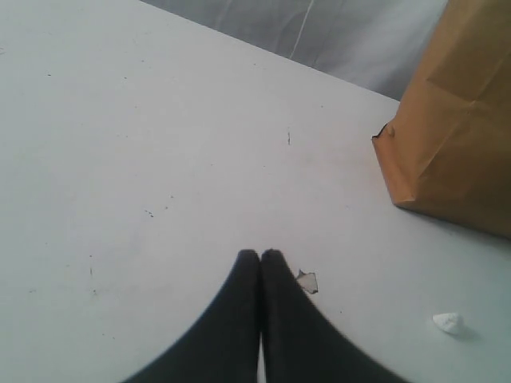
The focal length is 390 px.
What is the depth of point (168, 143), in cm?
39.3
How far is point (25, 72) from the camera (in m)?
0.398
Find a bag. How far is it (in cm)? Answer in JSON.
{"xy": [444, 149], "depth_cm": 39.3}
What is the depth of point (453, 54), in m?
0.380
